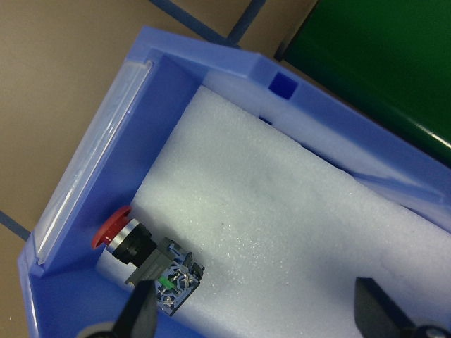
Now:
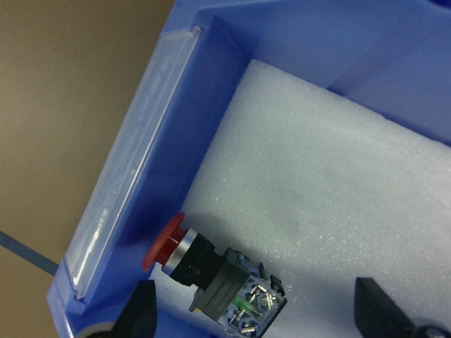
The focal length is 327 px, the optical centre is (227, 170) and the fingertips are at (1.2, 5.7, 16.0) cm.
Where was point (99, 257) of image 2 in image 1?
[58, 233]
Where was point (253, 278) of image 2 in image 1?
[175, 264]
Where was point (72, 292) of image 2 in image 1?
[35, 258]
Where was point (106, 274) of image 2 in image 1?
[62, 248]
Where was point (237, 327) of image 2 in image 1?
[160, 300]
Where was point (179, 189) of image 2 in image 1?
[131, 186]
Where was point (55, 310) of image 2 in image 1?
[22, 271]
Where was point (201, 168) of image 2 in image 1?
[150, 170]
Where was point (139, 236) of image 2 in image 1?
[93, 220]
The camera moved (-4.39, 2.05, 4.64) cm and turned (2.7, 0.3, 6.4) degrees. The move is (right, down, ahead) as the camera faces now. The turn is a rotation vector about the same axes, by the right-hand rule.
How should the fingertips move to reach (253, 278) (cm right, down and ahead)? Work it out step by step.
Same point in image 1: (175, 264)
Lens distortion: small
With the camera's turn undone = (175, 264) rotated by (-2.7, -0.3, -6.4) degrees = (184, 286)
Shift in x = 184 - 253 = -69 px
Pixels from centre = 184 - 227 = -43 px
Depth = (focal length × move right - pixels from centre × move ahead) / shift = (327 × (-4.39) - (-43) × 4.64) / (-69) = (-1435.53 - (-199.52)) / (-69) = -1236.01 / (-69) = 17.9 cm
Right of the camera = (x - centre x) × depth / focal length = (253 - 227) × 17.9 / 327 = 1.4 cm
Down from the camera = (y - centre y) × depth / focal length = (278 - 170) × 17.9 / 327 = 5.9 cm
Offset = (right, down, depth) - fingertips = (1.4, 5.9, 17.9) - (1.2, 5.7, 16.0) = (0.2, 0.2, 1.9) cm
Would closing now pinch that exact spot? no
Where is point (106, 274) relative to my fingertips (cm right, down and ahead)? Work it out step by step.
Same point in image 1: (62, 248)
Lens distortion: small
With the camera's turn undone = (62, 248) rotated by (-2.7, -0.3, -6.4) degrees = (68, 283)
Shift in x = 68 - 106 = -38 px
Pixels from centre = 68 - 227 = -159 px
Depth = (focal length × move right - pixels from centre × move ahead) / shift = (327 × (-4.39) - (-159) × 4.64) / (-38) = (-1435.53 - (-737.76)) / (-38) = -697.77 / (-38) = 18.4 cm
Right of the camera = (x - centre x) × depth / focal length = (106 - 227) × 18.4 / 327 = -6.8 cm
Down from the camera = (y - centre y) × depth / focal length = (274 - 170) × 18.4 / 327 = 5.9 cm
Offset = (right, down, depth) - fingertips = (-6.8, 5.9, 18.4) - (1.2, 5.7, 16.0) = (-8.0, 0.2, 2.4) cm
Would closing now pinch that exact spot? no
